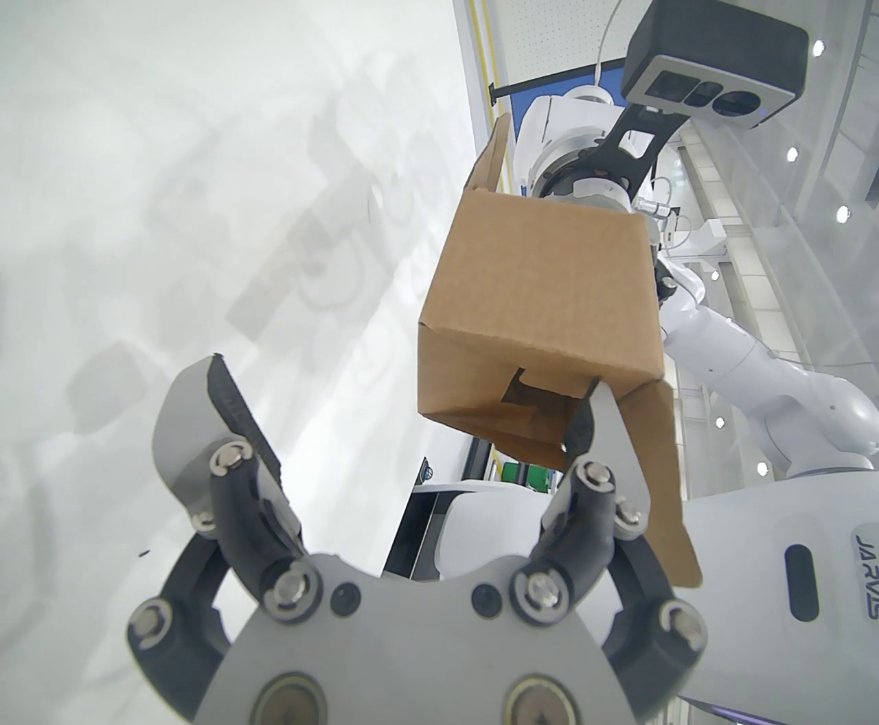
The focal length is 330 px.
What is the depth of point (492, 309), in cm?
10.9
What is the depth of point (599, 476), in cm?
8.2
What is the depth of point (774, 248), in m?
4.052
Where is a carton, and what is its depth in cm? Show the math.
Position in the image: (541, 301)
Edges: (418, 378), (661, 341)
Span in the image = sqrt((661 - 418)^2 + (378 - 341)^2) = 246 px
Physical span: about 8.9 cm
Distance = focal length * physical span / span in the image = 330 * 8.9 / 246 = 11.9 cm
